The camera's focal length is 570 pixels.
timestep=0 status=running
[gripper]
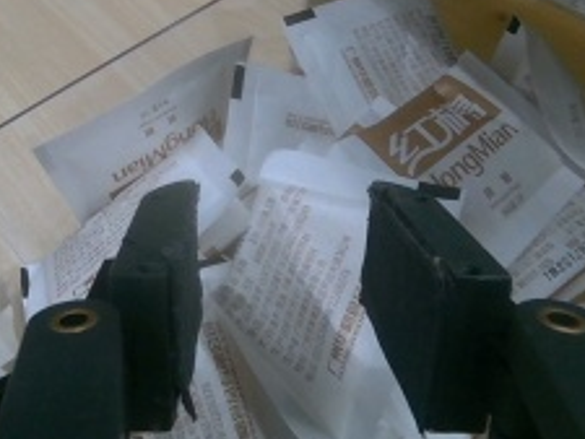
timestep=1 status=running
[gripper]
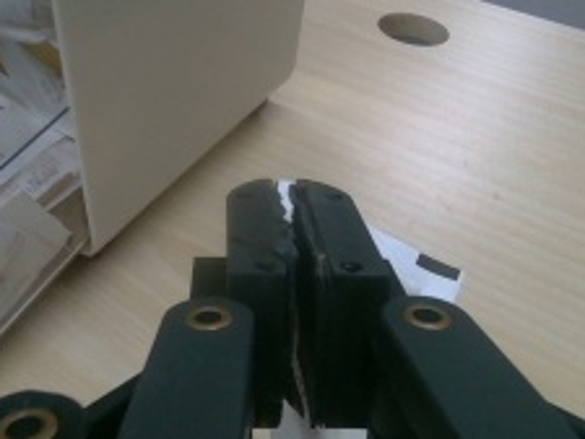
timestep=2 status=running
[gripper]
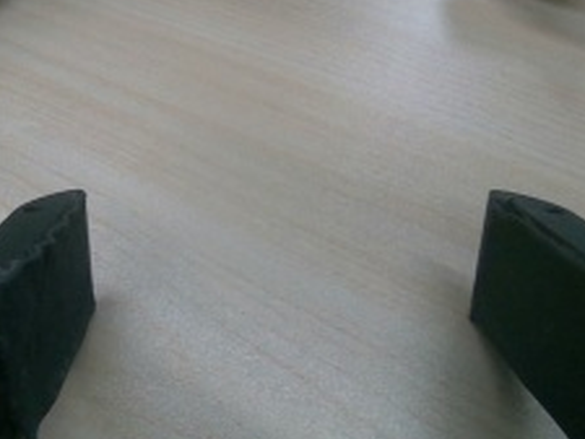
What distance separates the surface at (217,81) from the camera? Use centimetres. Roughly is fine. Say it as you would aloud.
Fourteen centimetres.
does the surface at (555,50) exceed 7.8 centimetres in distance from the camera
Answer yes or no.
Yes.
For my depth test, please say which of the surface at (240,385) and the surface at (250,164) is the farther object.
The surface at (250,164).
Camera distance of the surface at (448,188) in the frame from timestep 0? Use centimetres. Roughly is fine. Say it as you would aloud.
Fourteen centimetres.
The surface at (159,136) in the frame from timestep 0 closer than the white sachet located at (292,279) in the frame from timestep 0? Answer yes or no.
No.
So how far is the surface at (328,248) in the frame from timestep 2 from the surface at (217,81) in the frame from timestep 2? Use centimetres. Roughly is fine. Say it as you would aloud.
Five centimetres.
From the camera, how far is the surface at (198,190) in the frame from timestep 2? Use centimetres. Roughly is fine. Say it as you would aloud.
Twelve centimetres.
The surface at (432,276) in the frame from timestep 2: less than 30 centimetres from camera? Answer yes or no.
Yes.
